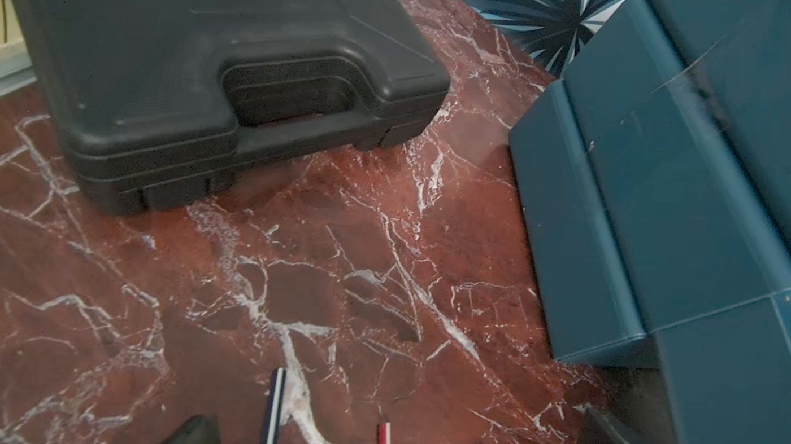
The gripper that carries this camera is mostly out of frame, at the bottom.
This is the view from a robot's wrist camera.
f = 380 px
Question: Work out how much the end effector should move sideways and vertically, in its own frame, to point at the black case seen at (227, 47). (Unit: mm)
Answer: left: 94 millimetres and up: 70 millimetres

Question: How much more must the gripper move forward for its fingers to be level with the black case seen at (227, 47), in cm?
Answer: around 16.2 centimetres

